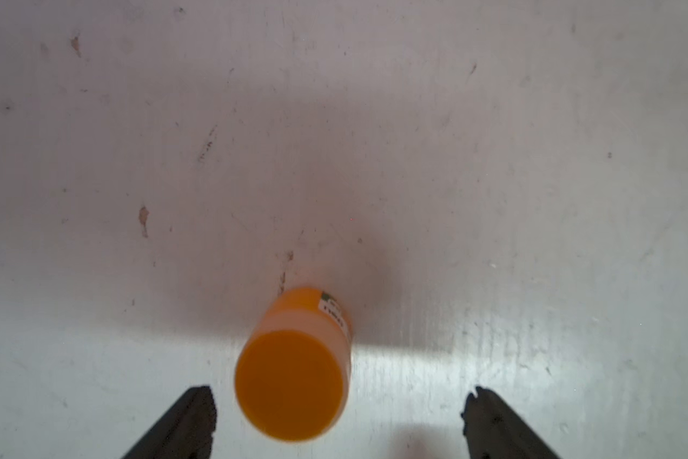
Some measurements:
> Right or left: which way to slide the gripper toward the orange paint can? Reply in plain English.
Looks like left.
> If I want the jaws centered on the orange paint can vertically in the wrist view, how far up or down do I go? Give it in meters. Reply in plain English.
Should be 0.003 meters up.
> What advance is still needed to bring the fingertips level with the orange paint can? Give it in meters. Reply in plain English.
It's 0.011 meters.
